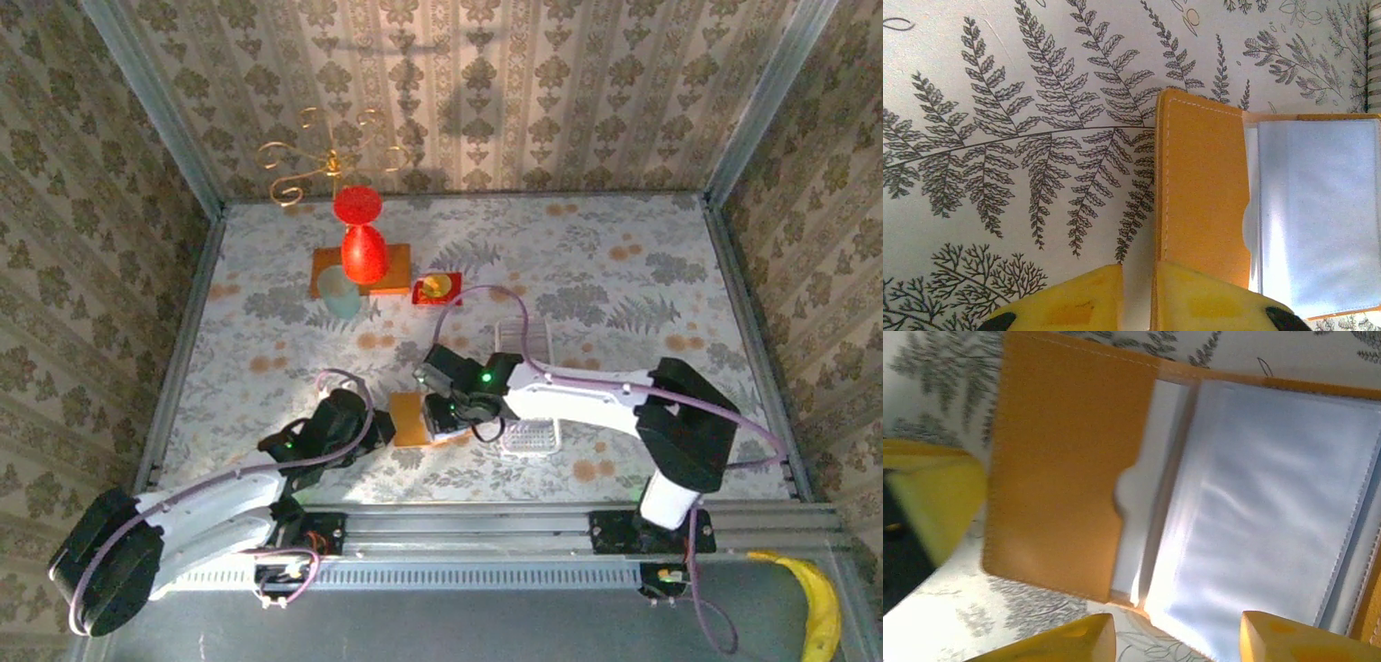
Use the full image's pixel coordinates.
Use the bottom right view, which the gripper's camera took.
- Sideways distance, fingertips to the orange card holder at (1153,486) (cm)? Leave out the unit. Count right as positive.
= -0.9
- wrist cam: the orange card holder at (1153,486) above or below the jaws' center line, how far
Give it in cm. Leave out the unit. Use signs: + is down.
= -1.7
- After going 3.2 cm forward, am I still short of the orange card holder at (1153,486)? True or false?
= true
